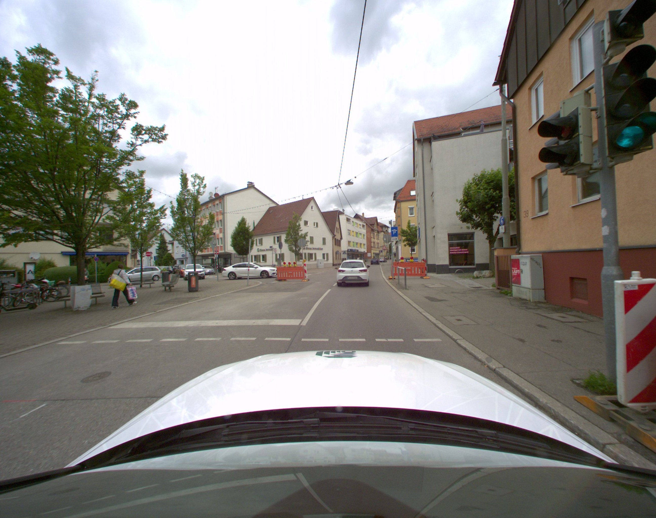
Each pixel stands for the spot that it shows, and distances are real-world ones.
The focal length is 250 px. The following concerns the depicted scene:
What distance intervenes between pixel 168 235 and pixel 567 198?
1731 centimetres

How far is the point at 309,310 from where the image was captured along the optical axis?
7.16 m

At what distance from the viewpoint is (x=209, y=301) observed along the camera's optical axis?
943 cm

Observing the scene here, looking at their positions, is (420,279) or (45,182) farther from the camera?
(420,279)

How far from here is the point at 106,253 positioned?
28.2 meters

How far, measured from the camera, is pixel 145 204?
37.9ft

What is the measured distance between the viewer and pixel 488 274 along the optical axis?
14.1 meters

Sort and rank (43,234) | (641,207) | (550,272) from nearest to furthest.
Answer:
(641,207) → (550,272) → (43,234)

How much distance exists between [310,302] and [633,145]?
7.48m

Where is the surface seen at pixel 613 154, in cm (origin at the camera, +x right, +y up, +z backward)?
(272, 98, -237)

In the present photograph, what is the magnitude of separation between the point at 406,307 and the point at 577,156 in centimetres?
541

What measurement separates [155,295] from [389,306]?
11.4 metres

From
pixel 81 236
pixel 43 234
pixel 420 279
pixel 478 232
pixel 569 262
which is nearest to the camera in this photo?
pixel 569 262

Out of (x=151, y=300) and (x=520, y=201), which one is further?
(x=151, y=300)

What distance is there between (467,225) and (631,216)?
1449cm

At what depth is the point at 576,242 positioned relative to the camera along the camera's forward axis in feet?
19.3

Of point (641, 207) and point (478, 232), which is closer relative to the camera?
point (641, 207)

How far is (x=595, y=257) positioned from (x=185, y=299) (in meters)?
13.1

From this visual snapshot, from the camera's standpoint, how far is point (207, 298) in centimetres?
1023

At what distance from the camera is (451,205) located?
61.0 feet

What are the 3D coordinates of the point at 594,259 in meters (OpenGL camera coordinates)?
(5.71, -0.03, -5.35)

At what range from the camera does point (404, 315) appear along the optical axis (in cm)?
635

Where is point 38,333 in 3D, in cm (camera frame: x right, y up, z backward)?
(-672, -173, -561)
